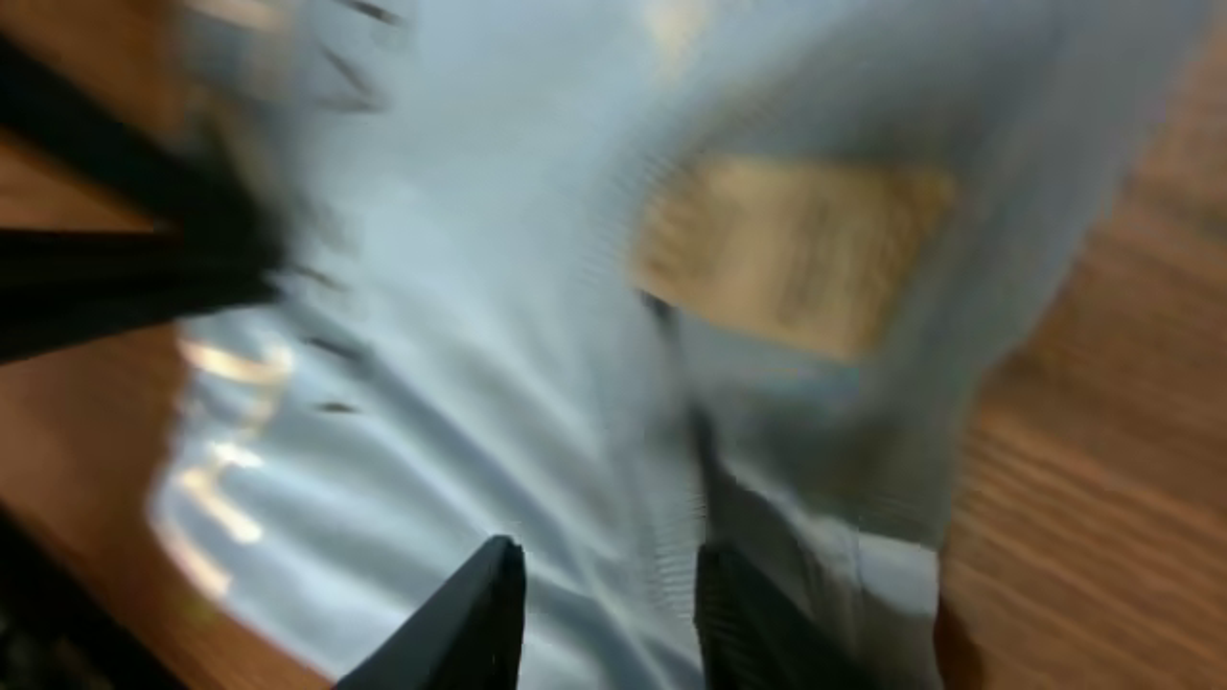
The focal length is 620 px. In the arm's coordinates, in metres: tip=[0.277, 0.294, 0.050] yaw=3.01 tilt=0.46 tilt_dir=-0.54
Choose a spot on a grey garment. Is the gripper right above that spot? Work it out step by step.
Grey garment: pixel (436, 405)
Where the gripper would land: (697, 452)
Offset right in the image ≈ -0.063 m
Offset up in the image ≈ 0.004 m
Image right, in the arm's axes = (cos(yaw), sin(yaw)) = (cos(3.01), sin(3.01)) = (-0.991, 0.131)
Image up, in the arm's axes = (-sin(yaw), cos(yaw)) = (-0.131, -0.991)
Move = offset right * image right + offset up * image up = -0.063 * (-0.991, 0.131) + 0.004 * (-0.131, -0.991) = (0.062, -0.012) m
Goal = tip + move = (0.277, 0.294) + (0.062, -0.012) = (0.339, 0.282) m
Distance to move = sqrt(0.062^2 + (-0.012)^2) = 0.063 m
Lined up (within 0.02 m)? 0.063 >= 0.02, so no
